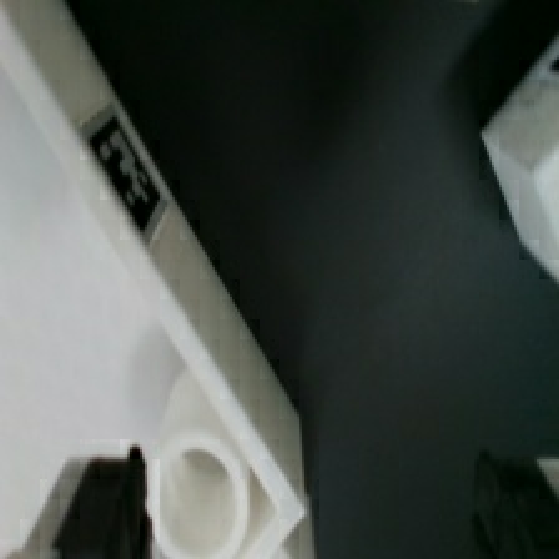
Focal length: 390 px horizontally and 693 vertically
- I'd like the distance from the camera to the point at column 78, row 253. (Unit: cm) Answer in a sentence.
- From where the picture was taken, the point at column 78, row 253 is about 14 centimeters away.
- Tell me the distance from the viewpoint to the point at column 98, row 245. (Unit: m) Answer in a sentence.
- The z-distance from the camera to the point at column 98, row 245 is 0.14 meters.
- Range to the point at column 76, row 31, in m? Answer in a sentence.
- From where the picture was taken, the point at column 76, row 31 is about 0.13 meters away.
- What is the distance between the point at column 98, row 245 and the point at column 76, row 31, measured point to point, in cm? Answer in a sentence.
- Going straight from the point at column 98, row 245 to the point at column 76, row 31 covers 4 centimeters.
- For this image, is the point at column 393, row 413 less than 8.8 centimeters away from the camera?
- No
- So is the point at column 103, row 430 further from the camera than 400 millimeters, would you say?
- No
